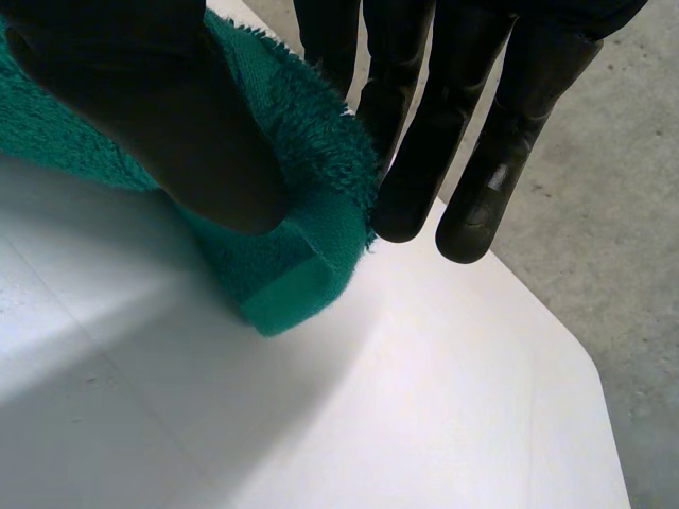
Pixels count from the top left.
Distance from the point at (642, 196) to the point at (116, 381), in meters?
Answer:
0.618 meters
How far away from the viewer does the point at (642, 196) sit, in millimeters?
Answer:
530 millimeters
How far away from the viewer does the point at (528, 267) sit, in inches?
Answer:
24.2 inches
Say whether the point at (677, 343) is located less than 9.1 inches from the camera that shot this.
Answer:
No
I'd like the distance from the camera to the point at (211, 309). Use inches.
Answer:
7.6 inches
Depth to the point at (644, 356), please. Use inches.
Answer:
22.9 inches
